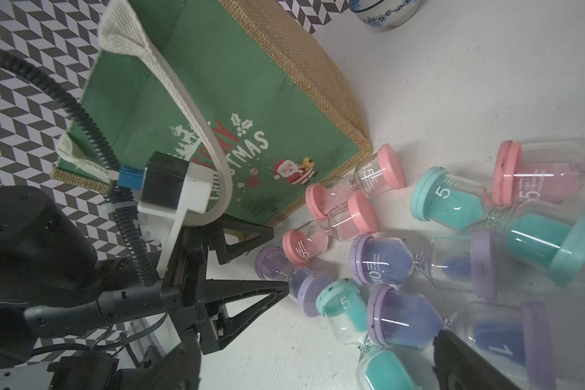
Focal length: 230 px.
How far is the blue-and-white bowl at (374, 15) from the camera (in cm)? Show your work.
Physical size: about 8.3 cm
Edge pixels: (355, 13), (413, 13)
Apparent size = 413 - 355 = 58 px
Depth = focal length * physical size / apparent size = 230 * 8.3 / 58 = 32.9 cm
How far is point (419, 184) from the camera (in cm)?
18.2
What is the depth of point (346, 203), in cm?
24.6
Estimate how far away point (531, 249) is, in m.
0.132
